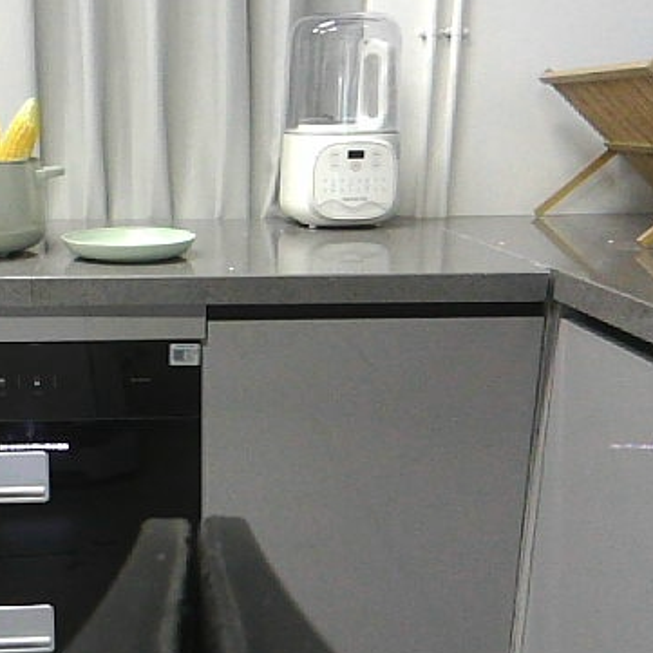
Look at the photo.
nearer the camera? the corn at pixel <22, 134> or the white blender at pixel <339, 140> The corn is nearer the lens.
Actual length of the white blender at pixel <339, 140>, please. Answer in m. around 0.362 metres
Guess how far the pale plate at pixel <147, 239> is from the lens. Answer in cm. Estimated at 135.9 centimetres.
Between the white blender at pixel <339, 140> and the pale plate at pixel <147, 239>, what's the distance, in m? About 0.420 metres.
